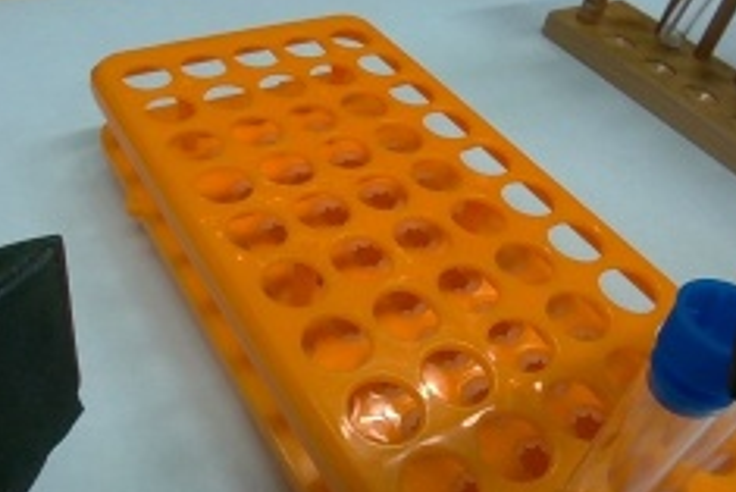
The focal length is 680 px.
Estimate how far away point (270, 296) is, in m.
0.188
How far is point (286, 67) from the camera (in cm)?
27.0
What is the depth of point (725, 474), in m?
0.164
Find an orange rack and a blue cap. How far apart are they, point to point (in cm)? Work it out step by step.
Orange rack: pixel (427, 308), depth: about 19.1 cm
Blue cap: pixel (699, 330), depth: about 10.4 cm
Offset across the image: about 3.1 cm
Depth offset = 19.1 - 10.4 = 8.7 cm
Straight-line distance = sqrt(offset across the image^2 + depth offset^2) = sqrt(3.1^2 + 8.7^2) = 9.2 cm
